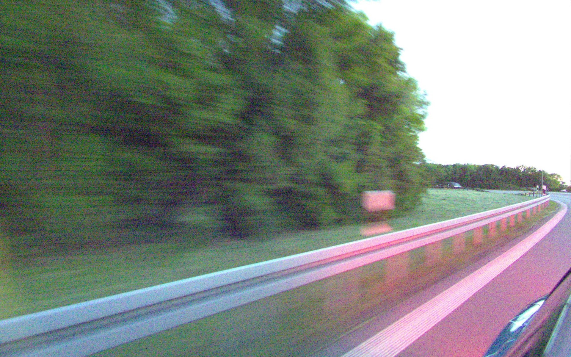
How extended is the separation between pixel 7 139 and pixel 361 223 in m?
10.9

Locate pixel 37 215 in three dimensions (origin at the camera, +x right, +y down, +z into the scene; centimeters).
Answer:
(-426, 68, 515)

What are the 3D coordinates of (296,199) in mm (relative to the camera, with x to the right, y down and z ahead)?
(485, 762, 9476)

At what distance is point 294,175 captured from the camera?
9.62 meters

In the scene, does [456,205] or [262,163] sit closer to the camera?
[262,163]

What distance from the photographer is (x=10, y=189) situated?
5.79m

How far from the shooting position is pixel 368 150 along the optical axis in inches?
495

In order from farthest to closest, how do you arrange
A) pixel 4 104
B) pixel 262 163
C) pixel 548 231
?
pixel 548 231 > pixel 262 163 > pixel 4 104

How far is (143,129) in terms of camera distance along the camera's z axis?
28.4 feet

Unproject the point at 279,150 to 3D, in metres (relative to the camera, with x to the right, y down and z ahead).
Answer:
(-0.05, -0.73, 9.16)

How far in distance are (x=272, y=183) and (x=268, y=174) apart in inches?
14.9

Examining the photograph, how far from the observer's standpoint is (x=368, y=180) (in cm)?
1142

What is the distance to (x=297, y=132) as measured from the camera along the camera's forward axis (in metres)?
8.97

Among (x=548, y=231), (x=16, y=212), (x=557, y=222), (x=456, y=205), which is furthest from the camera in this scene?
(x=456, y=205)

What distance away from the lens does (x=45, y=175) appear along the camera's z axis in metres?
5.47

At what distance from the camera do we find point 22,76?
17.0 feet

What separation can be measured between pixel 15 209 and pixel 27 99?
2404 mm

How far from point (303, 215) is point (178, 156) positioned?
4.51m

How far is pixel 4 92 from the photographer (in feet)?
18.1

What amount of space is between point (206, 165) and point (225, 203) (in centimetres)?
111

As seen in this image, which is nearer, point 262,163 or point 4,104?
point 4,104

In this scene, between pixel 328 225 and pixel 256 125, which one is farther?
pixel 328 225

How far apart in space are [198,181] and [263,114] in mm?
2532
